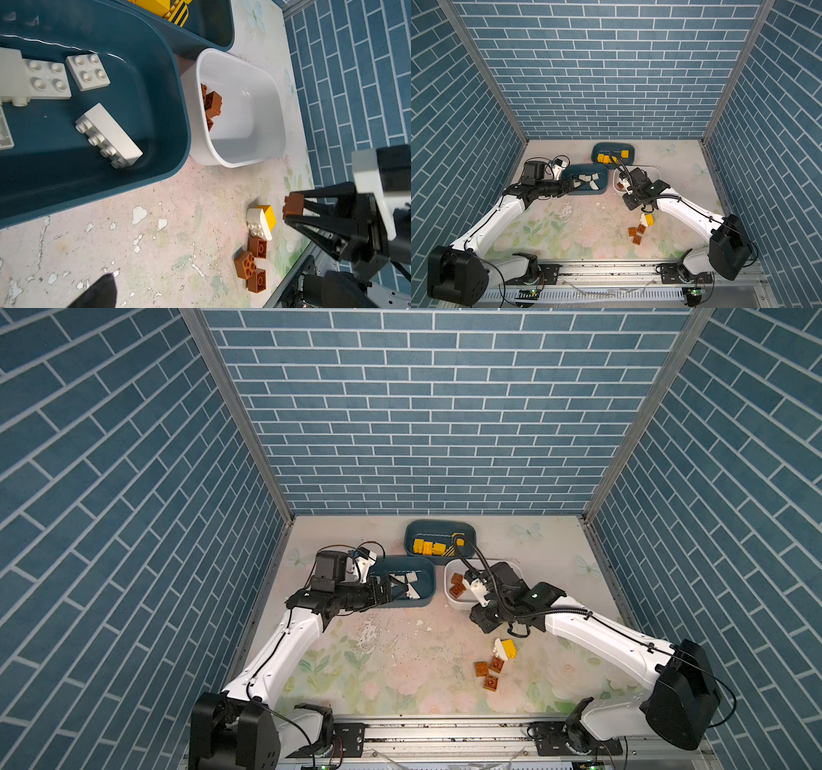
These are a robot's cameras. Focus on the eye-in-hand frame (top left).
To reach the long white brick at <107, 135>, the hand has to go left.
The long white brick at <107, 135> lies ahead of the gripper tips, along the gripper axis, by 139mm.
In the gripper frame, the long white brick at <107, 135>'s up/down displacement from the approach line is 11mm up.
